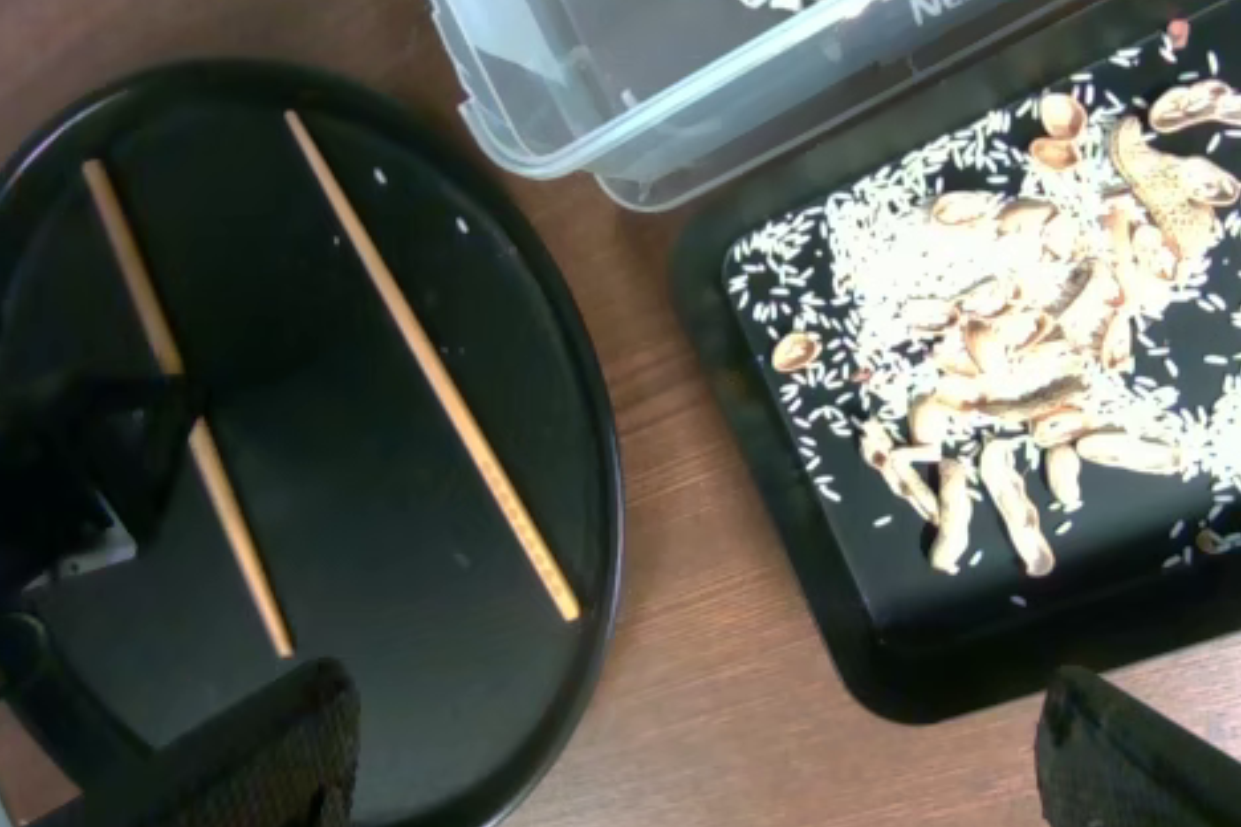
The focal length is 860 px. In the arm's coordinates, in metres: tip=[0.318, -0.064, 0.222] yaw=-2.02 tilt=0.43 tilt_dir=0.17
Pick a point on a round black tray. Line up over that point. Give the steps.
Round black tray: at (409, 589)
Going straight down, the gripper lands at: (855, 440)
Gap right in the image ≈ -0.188 m
Gap up in the image ≈ -0.073 m
Image right, in the arm's axes = (cos(yaw), sin(yaw)) = (cos(-2.02), sin(-2.02)) = (-0.434, -0.901)
Image up, in the arm's axes = (-sin(yaw), cos(yaw)) = (0.901, -0.434)
Move = gap right * image right + gap up * image up = -0.188 * (-0.434, -0.901) + (-0.073) * (0.901, -0.434) = (0.016, 0.201) m
Goal = tip + move = (0.318, -0.064) + (0.016, 0.201) = (0.334, 0.137) m
Distance to move = sqrt(0.016^2 + 0.201^2) = 0.202 m
Lined up before moving (within 0.02 m)? 0.202 >= 0.02, so no
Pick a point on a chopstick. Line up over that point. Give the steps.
Chopstick: at (377, 271)
Going straight down, the gripper lands at: (855, 440)
Gap right in the image ≈ -0.195 m
Gap up in the image ≈ 0.063 m
Image right, in the arm's axes = (cos(yaw), sin(yaw)) = (cos(-2.02), sin(-2.02)) = (-0.434, -0.901)
Image up, in the arm's axes = (-sin(yaw), cos(yaw)) = (0.901, -0.434)
Move = gap right * image right + gap up * image up = -0.195 * (-0.434, -0.901) + 0.063 * (0.901, -0.434) = (0.141, 0.148) m
Goal = tip + move = (0.318, -0.064) + (0.141, 0.148) = (0.459, 0.084) m
Distance to move = sqrt(0.141^2 + 0.148^2) = 0.204 m
Lined up before moving (within 0.02 m)? 0.204 >= 0.02, so no
